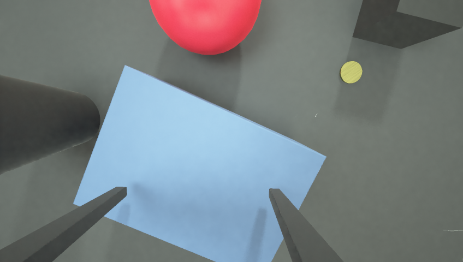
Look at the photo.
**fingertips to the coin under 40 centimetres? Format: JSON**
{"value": true}

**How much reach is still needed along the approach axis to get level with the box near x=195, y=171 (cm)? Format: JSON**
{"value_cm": 1.0}

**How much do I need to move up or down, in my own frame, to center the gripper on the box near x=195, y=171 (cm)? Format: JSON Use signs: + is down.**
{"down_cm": -0.8}

